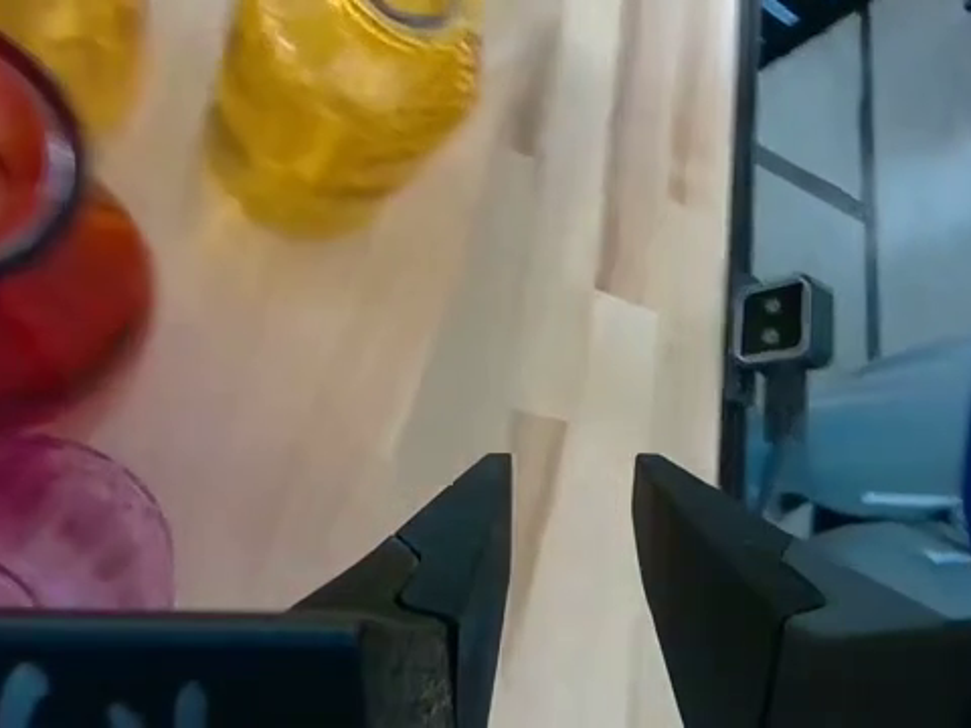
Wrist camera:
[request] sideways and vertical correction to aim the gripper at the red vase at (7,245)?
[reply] left by 86 mm, up by 40 mm
